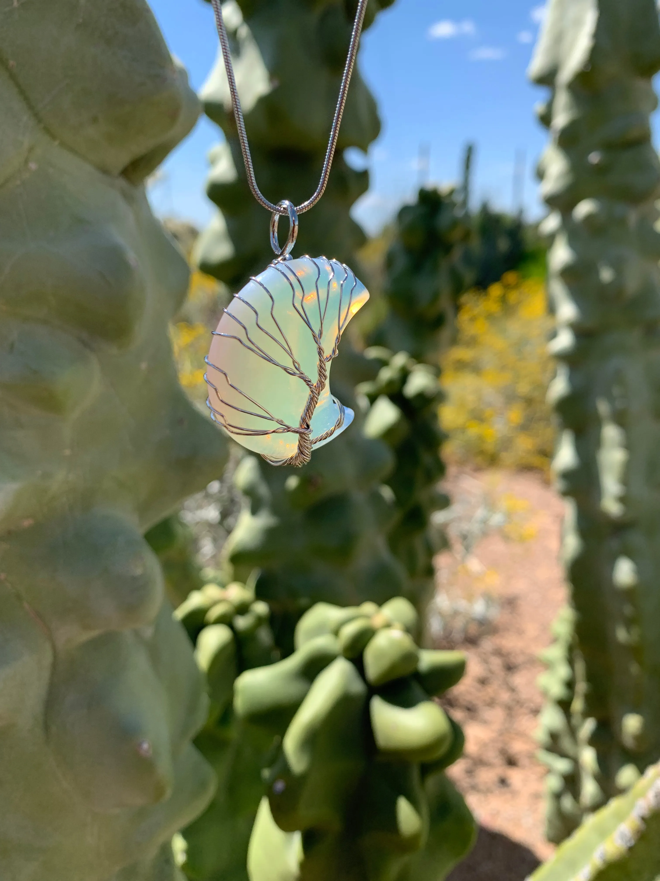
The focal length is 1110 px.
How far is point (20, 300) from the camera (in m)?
0.174
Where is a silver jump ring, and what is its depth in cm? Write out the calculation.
Pixel: (291, 229)
Edges: (281, 259), (287, 199)
Apparent size = √((287 - 281)² + (259 - 199)²) = 60 px
True size ≈ 1.1 cm
Depth = focal length × true size / apparent size = 1110 × 1.1 / 60 = 20.4 cm
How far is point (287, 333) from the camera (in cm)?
19.3
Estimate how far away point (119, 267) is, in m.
0.178
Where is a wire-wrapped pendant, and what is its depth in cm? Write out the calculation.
Pixel: (283, 358)
Edges: (260, 453), (310, 257)
Apparent size = √((310 - 260)² + (453 - 257)²) = 202 px
True size ≈ 3.5 cm
Depth = focal length × true size / apparent size = 1110 × 3.5 / 202 = 19.2 cm
